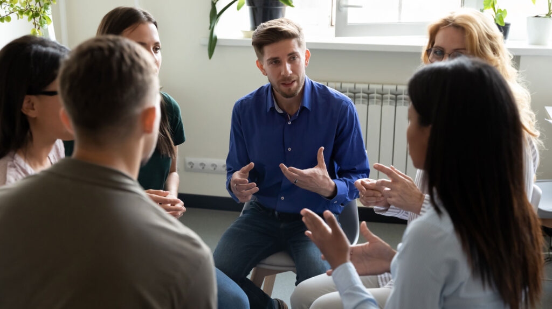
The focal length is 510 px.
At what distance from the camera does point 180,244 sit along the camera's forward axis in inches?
34.3

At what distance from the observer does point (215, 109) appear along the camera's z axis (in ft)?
11.4

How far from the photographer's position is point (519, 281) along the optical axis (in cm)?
108

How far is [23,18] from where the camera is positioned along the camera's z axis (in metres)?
3.04

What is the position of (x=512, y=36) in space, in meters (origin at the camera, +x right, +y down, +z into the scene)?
(1.54, -0.77, 3.32)

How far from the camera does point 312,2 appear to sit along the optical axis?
3578 mm

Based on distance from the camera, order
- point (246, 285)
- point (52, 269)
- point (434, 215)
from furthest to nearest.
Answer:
point (246, 285) → point (434, 215) → point (52, 269)

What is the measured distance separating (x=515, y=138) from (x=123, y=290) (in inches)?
32.0

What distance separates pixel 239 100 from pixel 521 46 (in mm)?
1845

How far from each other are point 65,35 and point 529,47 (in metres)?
2.95

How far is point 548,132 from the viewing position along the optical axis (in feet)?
10.1

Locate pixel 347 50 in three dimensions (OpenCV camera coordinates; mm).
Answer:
(456, -662, 3246)

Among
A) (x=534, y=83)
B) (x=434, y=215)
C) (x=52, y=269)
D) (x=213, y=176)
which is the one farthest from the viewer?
(x=213, y=176)

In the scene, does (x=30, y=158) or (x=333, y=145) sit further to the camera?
(x=333, y=145)

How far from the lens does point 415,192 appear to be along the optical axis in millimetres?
1676

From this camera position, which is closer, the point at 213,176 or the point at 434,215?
the point at 434,215

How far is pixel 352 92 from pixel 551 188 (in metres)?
1.24

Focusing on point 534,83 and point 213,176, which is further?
point 213,176

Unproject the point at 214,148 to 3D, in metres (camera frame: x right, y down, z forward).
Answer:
(-0.43, -0.04, 3.55)

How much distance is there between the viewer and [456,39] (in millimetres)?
1829

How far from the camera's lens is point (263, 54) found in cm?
220

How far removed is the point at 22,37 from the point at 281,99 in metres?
1.08

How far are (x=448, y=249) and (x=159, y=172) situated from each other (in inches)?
50.8
